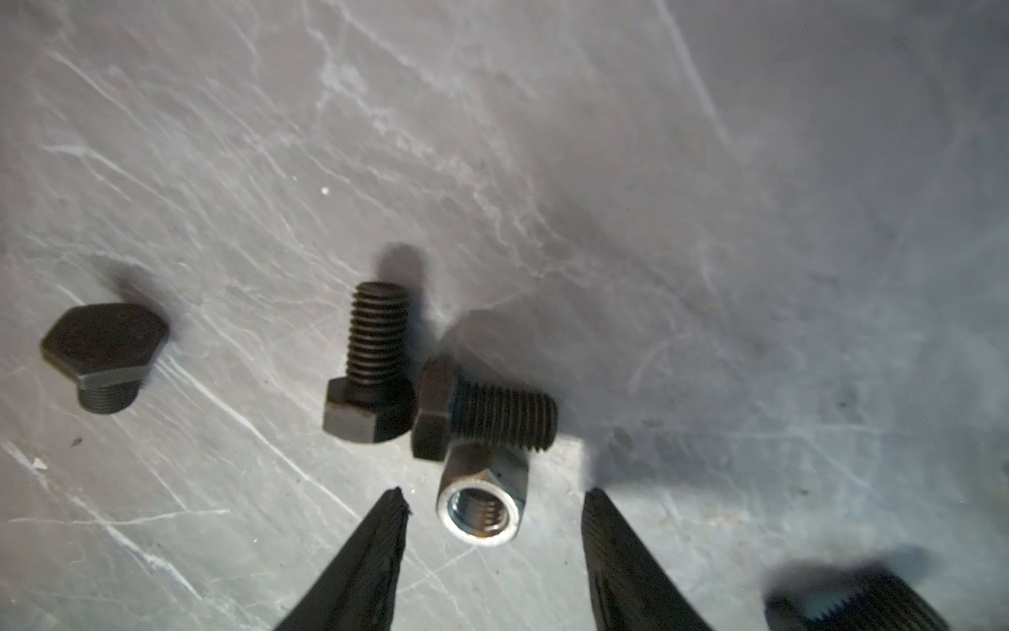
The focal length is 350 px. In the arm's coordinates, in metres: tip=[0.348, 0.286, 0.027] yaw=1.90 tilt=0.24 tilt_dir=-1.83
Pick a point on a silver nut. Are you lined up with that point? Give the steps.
Silver nut: at (485, 478)
Going straight down, the gripper lands at: (492, 498)
Gap right in the picture ≈ -0.002 m
Gap up in the picture ≈ 0.008 m
Picture right, in the arm's axes = (cos(yaw), sin(yaw)) = (cos(1.90), sin(1.90)) = (-0.323, 0.946)
Picture up, in the arm's axes = (-sin(yaw), cos(yaw)) = (-0.946, -0.323)
Move = gap right × picture right + gap up × picture up = -0.002 × (-0.323, 0.946) + 0.008 × (-0.946, -0.323) = (-0.007, -0.004) m
Goal = tip + move = (0.348, 0.286) + (-0.007, -0.004) = (0.341, 0.282) m
Length of the move = √((-0.007)² + (-0.004)²) = 0.008 m
Lined up (within 0.02 m)? 0.008 < 0.02, so yes
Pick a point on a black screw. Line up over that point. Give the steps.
Black screw: at (506, 417)
Going straight down, the gripper lands at: (492, 498)
Gap right in the picture ≈ 0.004 m
Gap up in the picture ≈ 0.027 m
Picture right, in the arm's axes = (cos(yaw), sin(yaw)) = (cos(1.90), sin(1.90)) = (-0.323, 0.946)
Picture up, in the arm's axes = (-sin(yaw), cos(yaw)) = (-0.946, -0.323)
Move = gap right × picture right + gap up × picture up = 0.004 × (-0.323, 0.946) + 0.027 × (-0.946, -0.323) = (-0.027, -0.005) m
Goal = tip + move = (0.348, 0.286) + (-0.027, -0.005) = (0.321, 0.281) m
Length of the move = √((-0.027)² + (-0.005)²) = 0.027 m
Lined up to begin with (within 0.02 m)? 0.027 ≥ 0.02, so no
